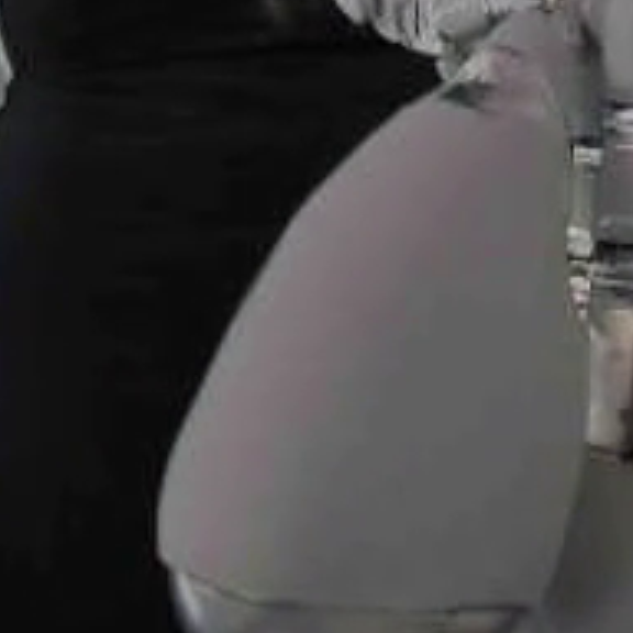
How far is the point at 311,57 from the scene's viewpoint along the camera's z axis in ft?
4.817

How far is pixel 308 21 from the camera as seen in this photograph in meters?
1.375

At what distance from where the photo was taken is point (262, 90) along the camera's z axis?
1409 millimetres

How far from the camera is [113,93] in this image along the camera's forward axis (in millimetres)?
1459

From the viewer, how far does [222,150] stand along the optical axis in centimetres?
128.0

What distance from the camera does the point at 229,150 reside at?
127.8 centimetres

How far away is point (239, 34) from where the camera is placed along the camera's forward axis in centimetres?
141.5
